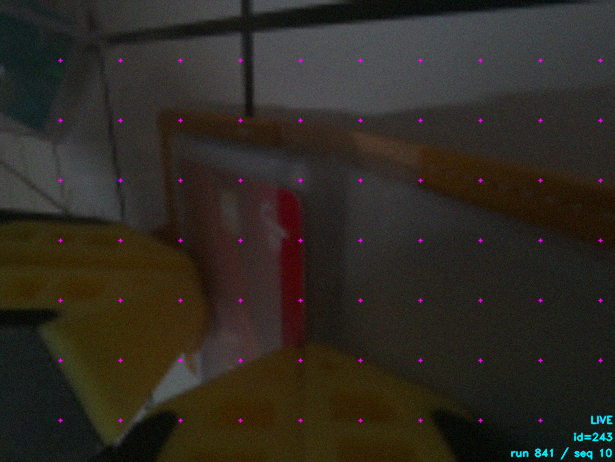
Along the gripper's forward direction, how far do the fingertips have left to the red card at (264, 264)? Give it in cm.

1.0 centimeters

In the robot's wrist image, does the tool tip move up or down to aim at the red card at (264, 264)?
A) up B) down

A) up

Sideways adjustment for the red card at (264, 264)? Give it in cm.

0.9 centimeters to the left

